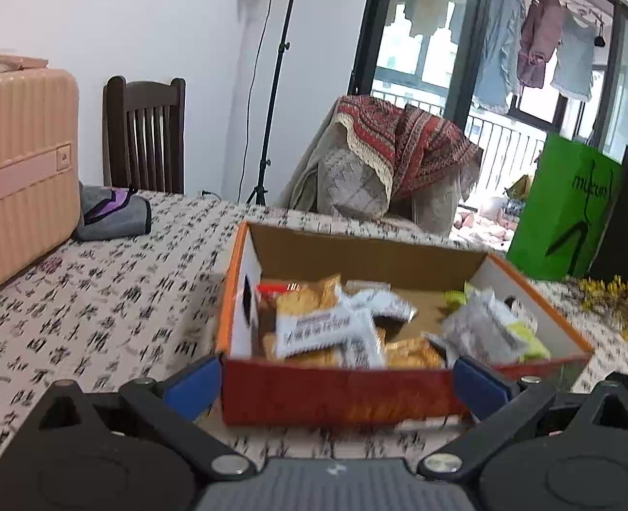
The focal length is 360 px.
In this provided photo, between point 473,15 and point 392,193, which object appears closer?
point 392,193

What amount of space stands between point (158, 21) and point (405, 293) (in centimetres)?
94.9

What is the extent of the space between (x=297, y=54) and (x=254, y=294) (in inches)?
60.71

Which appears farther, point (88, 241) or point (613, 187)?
point (613, 187)

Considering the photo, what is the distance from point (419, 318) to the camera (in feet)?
1.335

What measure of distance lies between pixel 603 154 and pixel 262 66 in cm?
147.7

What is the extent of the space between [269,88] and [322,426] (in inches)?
64.47

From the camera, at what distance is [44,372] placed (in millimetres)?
230

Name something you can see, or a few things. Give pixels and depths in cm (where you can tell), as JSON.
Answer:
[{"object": "cardboard box", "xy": [404, 398], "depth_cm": 23.4}, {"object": "table", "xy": [113, 295], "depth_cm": 34.8}, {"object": "pink suitcase", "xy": [10, 169]}]

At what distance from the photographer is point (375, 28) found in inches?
65.55

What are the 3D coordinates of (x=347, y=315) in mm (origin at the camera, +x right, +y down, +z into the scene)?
(24, 44, 263)

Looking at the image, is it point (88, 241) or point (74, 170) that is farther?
point (88, 241)

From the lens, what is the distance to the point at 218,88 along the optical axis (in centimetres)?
147.3

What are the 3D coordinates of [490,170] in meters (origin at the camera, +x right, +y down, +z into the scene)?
(1.856, -0.925, 3.475)

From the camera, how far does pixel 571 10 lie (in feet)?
6.528

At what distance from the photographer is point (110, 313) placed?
32.2cm

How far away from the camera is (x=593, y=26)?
1.979 meters

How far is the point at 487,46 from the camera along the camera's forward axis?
209.9 cm
